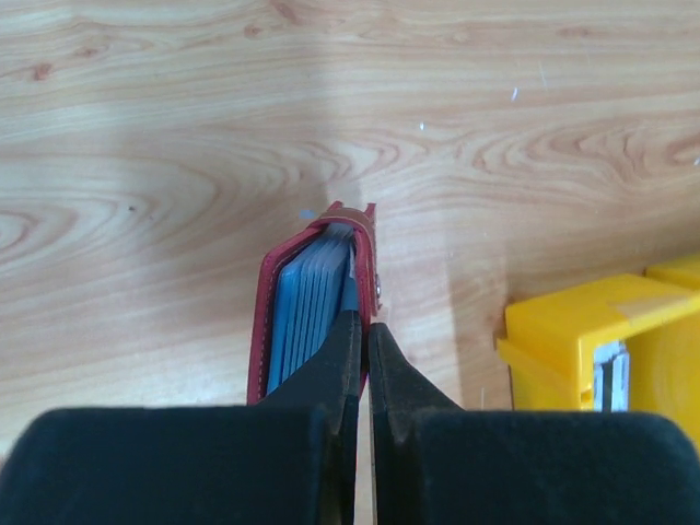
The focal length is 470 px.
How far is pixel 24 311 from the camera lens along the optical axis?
0.752ft

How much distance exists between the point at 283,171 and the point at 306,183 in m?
0.014

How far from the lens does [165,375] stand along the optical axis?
0.253 meters

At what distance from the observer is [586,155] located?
30.3 cm

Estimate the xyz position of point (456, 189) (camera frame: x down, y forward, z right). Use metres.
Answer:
(-0.044, 0.281, 0.064)

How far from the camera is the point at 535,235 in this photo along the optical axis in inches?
11.91

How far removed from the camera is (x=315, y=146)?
0.832ft

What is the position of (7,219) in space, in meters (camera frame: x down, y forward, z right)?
(-0.020, 0.221, -0.157)

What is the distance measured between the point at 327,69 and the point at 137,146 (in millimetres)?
103

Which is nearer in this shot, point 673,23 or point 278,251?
point 278,251

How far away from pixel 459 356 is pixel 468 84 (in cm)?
16.7

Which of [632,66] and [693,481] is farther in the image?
[632,66]

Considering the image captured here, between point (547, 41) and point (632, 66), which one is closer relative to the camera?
point (547, 41)

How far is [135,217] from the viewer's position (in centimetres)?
23.6

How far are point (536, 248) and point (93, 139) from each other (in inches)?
10.22

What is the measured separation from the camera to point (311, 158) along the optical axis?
0.834 ft

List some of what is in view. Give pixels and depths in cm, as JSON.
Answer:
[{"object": "credit cards", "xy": [310, 300], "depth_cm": 14.4}, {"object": "yellow bin", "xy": [578, 324], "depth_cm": 24.6}, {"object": "card holder", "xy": [265, 317], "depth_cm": 14.5}]

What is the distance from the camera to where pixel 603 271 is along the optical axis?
32.4 centimetres
